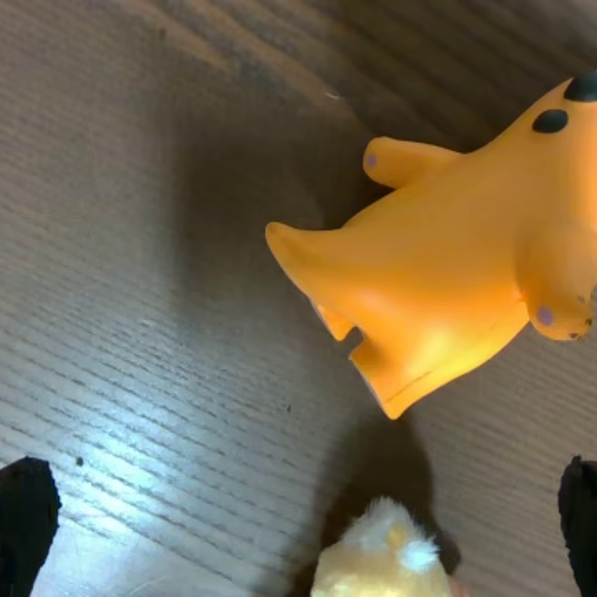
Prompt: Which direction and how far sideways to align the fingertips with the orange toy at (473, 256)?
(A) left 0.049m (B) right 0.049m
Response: B

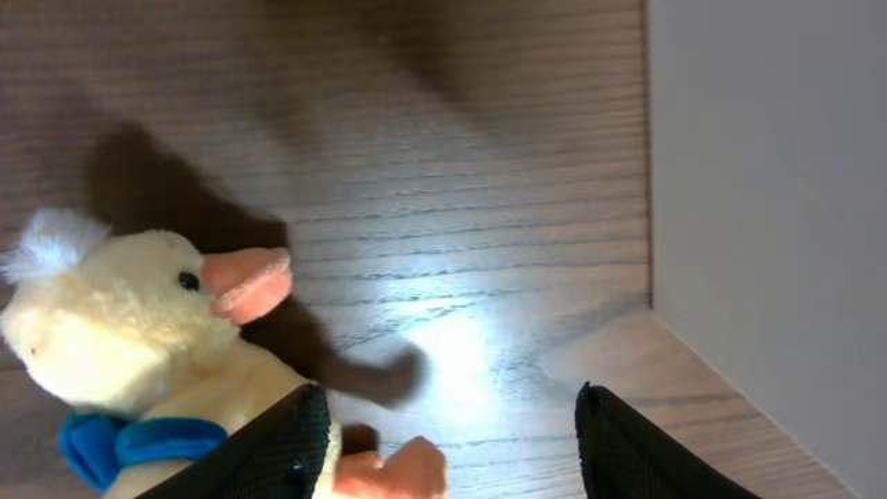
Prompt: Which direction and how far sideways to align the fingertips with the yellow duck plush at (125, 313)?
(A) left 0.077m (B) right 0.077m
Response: A

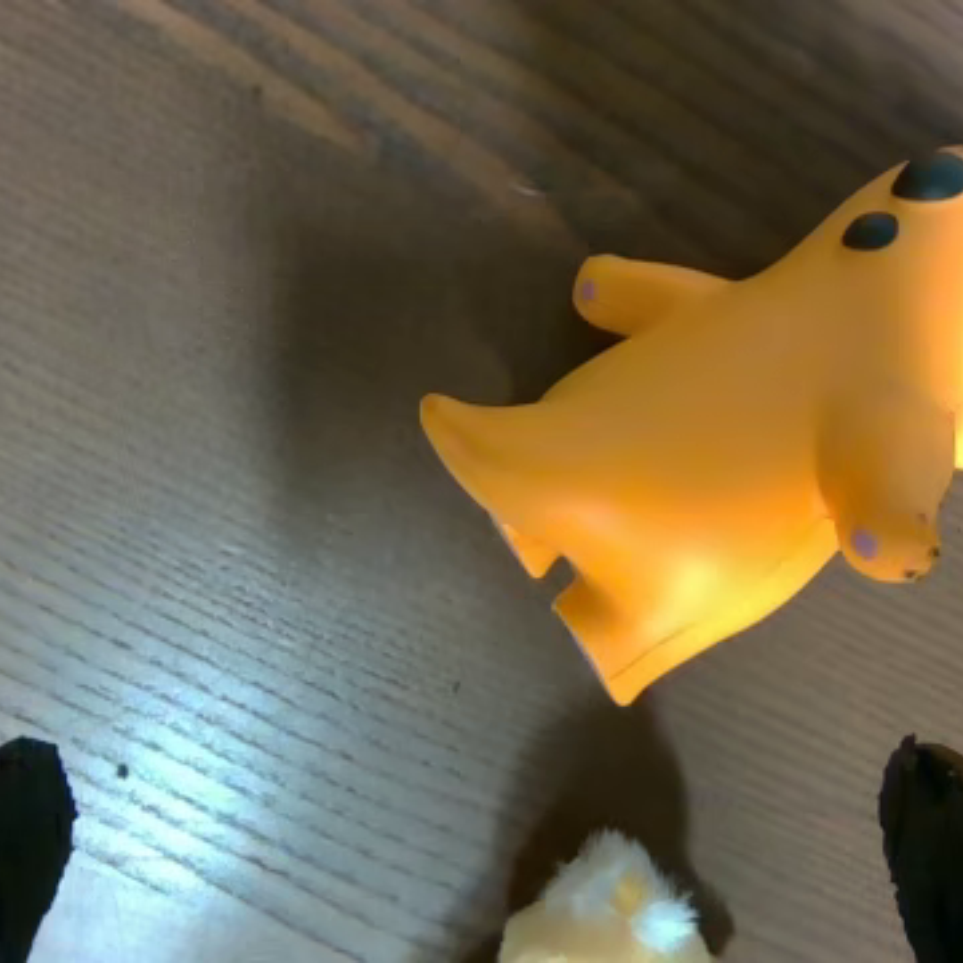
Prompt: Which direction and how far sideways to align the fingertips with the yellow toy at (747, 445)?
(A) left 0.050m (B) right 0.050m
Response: B

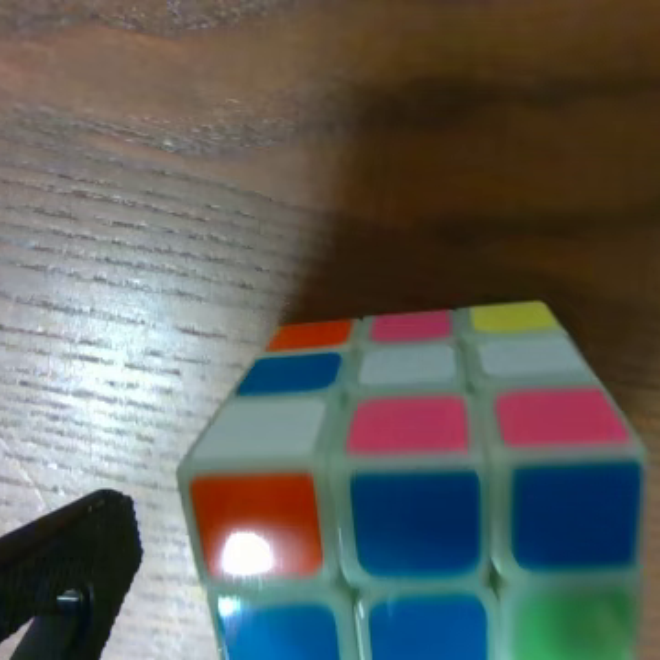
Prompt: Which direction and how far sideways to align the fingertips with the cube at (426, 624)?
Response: Right 0.002m

